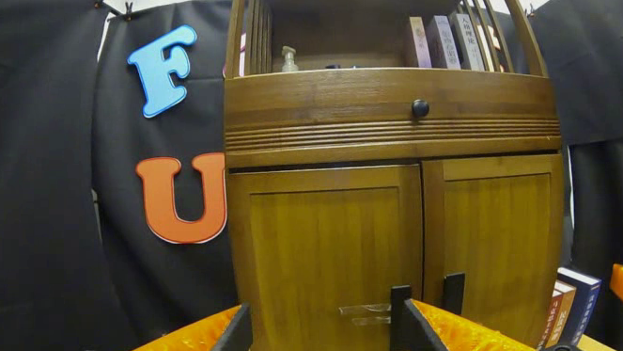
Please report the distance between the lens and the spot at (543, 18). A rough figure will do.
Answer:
86 cm
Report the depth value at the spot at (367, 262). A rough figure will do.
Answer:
39 cm
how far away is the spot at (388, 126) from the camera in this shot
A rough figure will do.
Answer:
39 cm
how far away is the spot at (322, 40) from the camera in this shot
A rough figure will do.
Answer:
77 cm
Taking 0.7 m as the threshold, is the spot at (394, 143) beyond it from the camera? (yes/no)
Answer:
no
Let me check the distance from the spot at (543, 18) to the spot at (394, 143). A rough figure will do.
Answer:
126 cm
